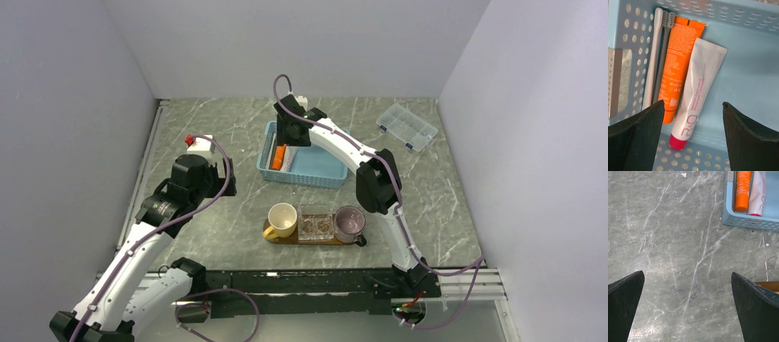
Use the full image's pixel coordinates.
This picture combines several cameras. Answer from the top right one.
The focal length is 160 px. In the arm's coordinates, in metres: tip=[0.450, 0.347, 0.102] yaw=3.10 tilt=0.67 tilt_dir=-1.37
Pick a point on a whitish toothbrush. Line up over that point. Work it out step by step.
Whitish toothbrush: at (652, 59)
Spot straight below the gripper: (702, 89)
Offset right in the image ≈ -0.069 m
Offset up in the image ≈ 0.038 m
Image right, in the arm's axes = (cos(yaw), sin(yaw)) = (cos(3.10), sin(3.10)) = (-0.999, 0.042)
Image up, in the arm's axes = (-sin(yaw), cos(yaw)) = (-0.042, -0.999)
Move = offset right × image right + offset up × image up = -0.069 × (-0.999, 0.042) + 0.038 × (-0.042, -0.999) = (0.067, -0.041) m
New position = tip + move = (0.450, 0.347) + (0.067, -0.041) = (0.517, 0.306) m
Length of the move = √(0.067² + (-0.041)²) = 0.079 m
Lined up already (within 0.02 m)? 0.079 ≥ 0.02, so no
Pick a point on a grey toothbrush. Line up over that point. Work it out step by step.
Grey toothbrush: at (662, 57)
Spot straight below the gripper: (702, 89)
Offset right in the image ≈ -0.060 m
Offset up in the image ≈ 0.041 m
Image right, in the arm's axes = (cos(yaw), sin(yaw)) = (cos(3.10), sin(3.10)) = (-0.999, 0.042)
Image up, in the arm's axes = (-sin(yaw), cos(yaw)) = (-0.042, -0.999)
Move = offset right × image right + offset up × image up = -0.060 × (-0.999, 0.042) + 0.041 × (-0.042, -0.999) = (0.058, -0.043) m
New position = tip + move = (0.450, 0.347) + (0.058, -0.043) = (0.508, 0.304) m
Length of the move = √(0.058² + (-0.043)²) = 0.072 m
Lined up already (within 0.02 m)? 0.072 ≥ 0.02, so no
